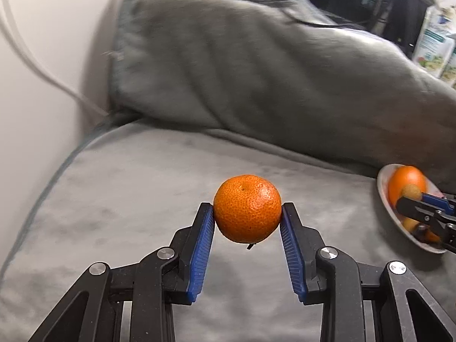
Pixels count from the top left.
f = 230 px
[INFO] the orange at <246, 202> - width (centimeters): 3.3
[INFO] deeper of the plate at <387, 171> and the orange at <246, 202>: plate
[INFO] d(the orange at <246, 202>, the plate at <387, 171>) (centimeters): 31.8
